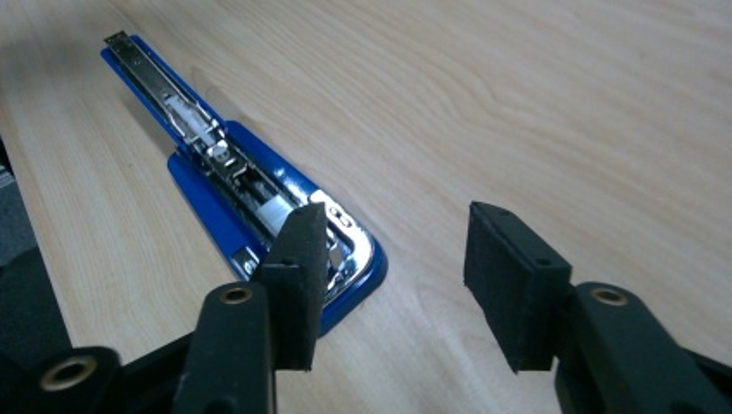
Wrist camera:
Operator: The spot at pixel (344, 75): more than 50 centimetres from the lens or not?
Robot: No
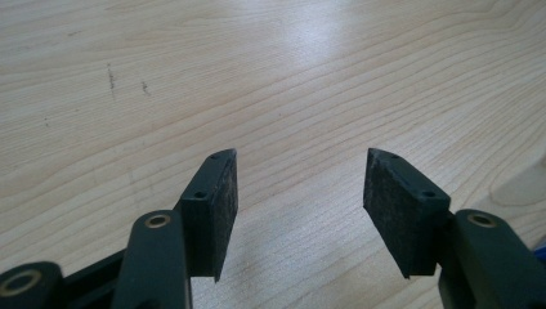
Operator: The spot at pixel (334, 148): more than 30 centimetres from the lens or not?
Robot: No
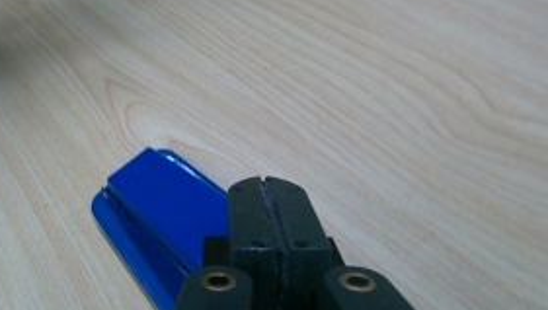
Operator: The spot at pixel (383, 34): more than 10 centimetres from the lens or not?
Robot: Yes
